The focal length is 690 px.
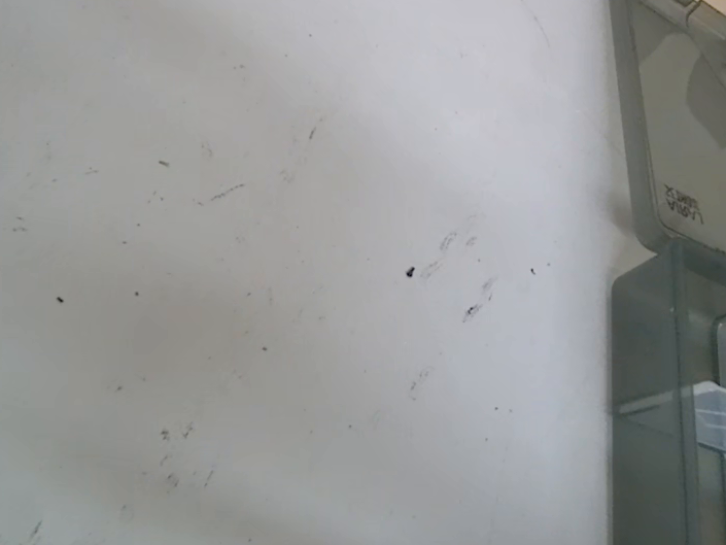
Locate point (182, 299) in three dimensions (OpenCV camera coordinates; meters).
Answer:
(-0.060, 0.008, 0.244)

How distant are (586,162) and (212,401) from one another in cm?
21.9

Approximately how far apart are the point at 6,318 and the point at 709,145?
14.30 inches

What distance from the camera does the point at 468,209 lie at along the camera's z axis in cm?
30.5

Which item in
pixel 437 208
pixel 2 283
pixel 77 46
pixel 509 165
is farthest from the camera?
pixel 509 165

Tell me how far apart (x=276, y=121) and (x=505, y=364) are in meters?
0.133

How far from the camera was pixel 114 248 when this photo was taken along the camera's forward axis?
9.45 inches

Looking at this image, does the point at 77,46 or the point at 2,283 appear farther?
the point at 77,46

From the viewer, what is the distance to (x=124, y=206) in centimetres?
24.5

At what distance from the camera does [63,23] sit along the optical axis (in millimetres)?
256

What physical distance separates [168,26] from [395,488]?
0.186 meters

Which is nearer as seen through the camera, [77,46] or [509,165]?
[77,46]

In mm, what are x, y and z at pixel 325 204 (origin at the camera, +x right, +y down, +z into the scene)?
(-13, -26, 277)

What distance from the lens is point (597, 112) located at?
36.4 centimetres

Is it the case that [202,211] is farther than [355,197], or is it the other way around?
[355,197]

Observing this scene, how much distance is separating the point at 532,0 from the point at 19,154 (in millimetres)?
269

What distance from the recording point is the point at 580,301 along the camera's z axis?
316 millimetres

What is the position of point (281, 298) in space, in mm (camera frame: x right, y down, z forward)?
(-28, 8, 258)

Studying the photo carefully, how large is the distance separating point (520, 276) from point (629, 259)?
7.2 cm

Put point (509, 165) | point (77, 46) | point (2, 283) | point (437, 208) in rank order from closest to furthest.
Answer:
1. point (2, 283)
2. point (77, 46)
3. point (437, 208)
4. point (509, 165)

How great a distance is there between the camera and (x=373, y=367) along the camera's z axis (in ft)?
0.866

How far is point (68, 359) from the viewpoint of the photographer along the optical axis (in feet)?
0.737

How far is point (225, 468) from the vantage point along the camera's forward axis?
233mm
